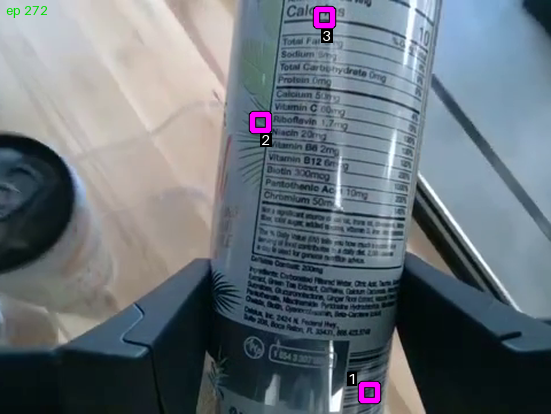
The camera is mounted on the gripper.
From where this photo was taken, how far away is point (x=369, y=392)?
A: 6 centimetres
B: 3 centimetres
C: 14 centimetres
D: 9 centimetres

D: 9 centimetres

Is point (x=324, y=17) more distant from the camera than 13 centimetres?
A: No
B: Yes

A: No

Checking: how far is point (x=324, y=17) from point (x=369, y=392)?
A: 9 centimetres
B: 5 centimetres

A: 9 centimetres

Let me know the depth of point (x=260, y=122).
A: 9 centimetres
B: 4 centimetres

A: 9 centimetres

